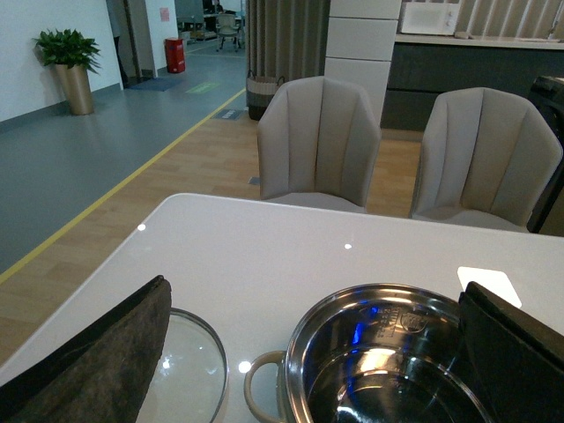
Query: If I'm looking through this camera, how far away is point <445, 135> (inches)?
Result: 50.0 in
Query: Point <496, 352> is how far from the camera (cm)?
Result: 8.5 cm
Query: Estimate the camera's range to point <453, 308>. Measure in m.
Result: 0.376 m
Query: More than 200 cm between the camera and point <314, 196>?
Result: no
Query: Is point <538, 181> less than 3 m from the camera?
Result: yes
